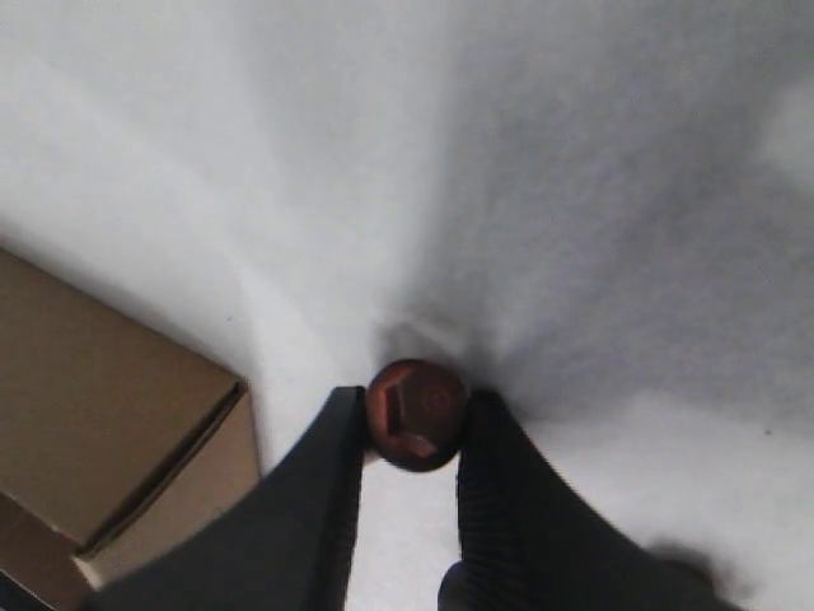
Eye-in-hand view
<question>I'd like to know the width of the bolt. Measure in cm.</question>
<answer>I'd say 1.7 centimeters.</answer>
<question>quick check: the bolt or the box closer to cam?</question>
<answer>Closer: the bolt</answer>
